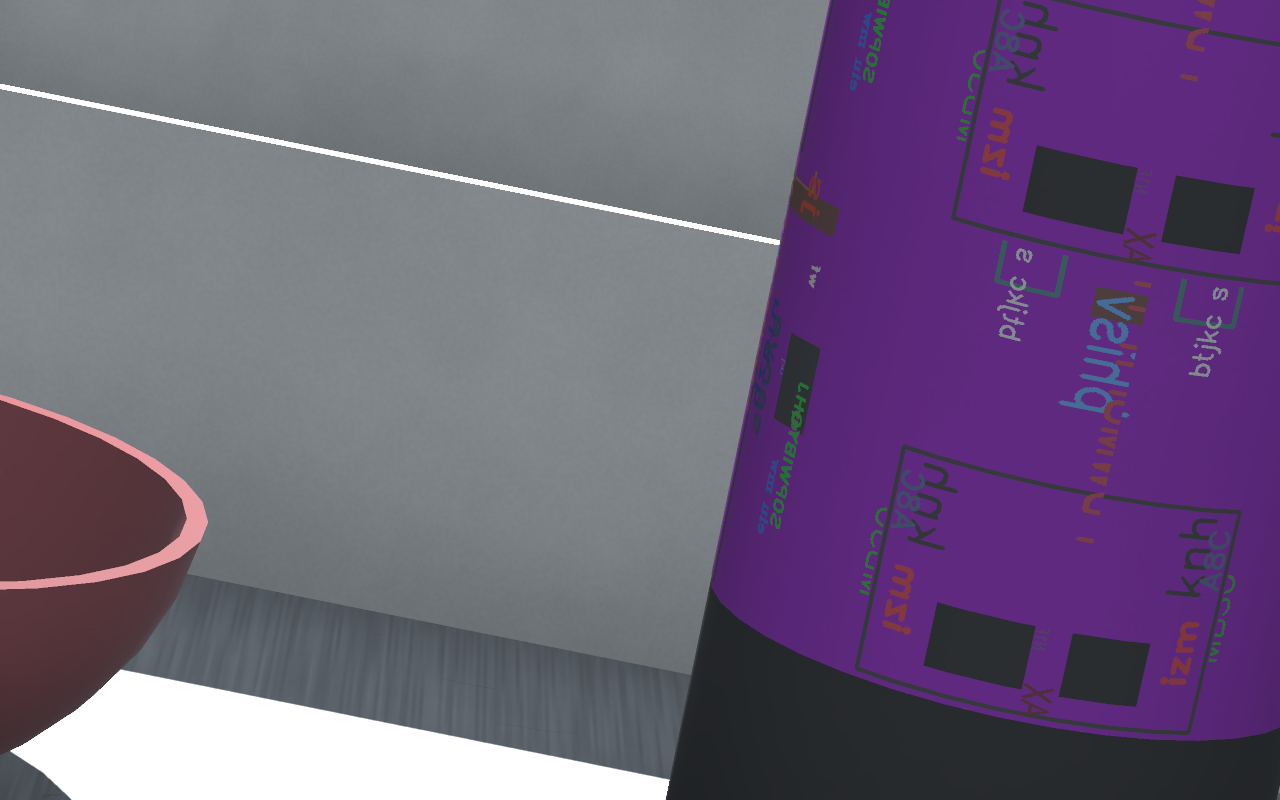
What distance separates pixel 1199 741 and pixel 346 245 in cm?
18.7

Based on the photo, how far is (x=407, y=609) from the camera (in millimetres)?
747

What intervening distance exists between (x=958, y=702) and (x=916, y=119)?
0.080m

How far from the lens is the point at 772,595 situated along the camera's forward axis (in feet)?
2.052

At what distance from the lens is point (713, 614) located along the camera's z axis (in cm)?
64.3

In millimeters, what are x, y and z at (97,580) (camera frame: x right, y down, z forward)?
(-71, 24, 581)

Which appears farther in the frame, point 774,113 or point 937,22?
point 774,113

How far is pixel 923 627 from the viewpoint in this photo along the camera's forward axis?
61.0cm

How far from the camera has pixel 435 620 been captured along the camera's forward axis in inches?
29.43

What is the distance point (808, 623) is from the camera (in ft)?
2.033

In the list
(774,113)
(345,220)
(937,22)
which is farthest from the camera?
(774,113)

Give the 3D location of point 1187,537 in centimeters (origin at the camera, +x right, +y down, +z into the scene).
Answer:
(7.5, 1.9, 60.6)

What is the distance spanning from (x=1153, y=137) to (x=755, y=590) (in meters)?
0.089

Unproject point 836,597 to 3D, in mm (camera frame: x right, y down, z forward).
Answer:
(27, 27, 616)

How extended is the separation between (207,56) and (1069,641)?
562mm

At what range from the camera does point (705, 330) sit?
735 millimetres

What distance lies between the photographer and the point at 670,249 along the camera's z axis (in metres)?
0.733

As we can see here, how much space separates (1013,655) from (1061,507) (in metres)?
0.022

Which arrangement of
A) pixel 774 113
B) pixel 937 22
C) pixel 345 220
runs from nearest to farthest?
pixel 937 22 < pixel 345 220 < pixel 774 113

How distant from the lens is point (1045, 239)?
0.596 metres

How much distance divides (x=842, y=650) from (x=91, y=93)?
0.554 m
